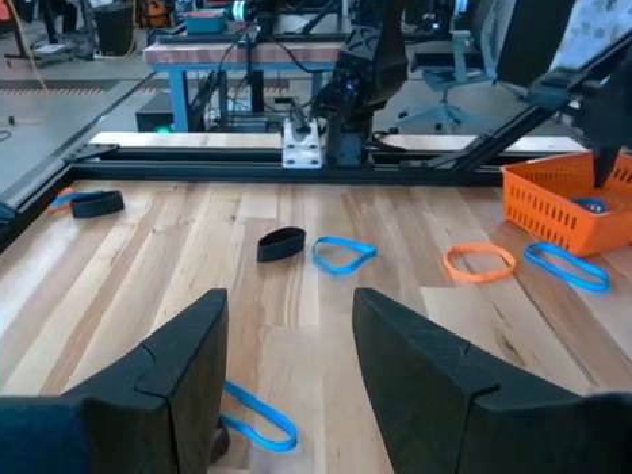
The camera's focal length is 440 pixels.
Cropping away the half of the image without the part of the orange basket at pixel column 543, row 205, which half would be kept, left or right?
right
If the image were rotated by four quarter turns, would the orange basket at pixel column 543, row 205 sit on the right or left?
right
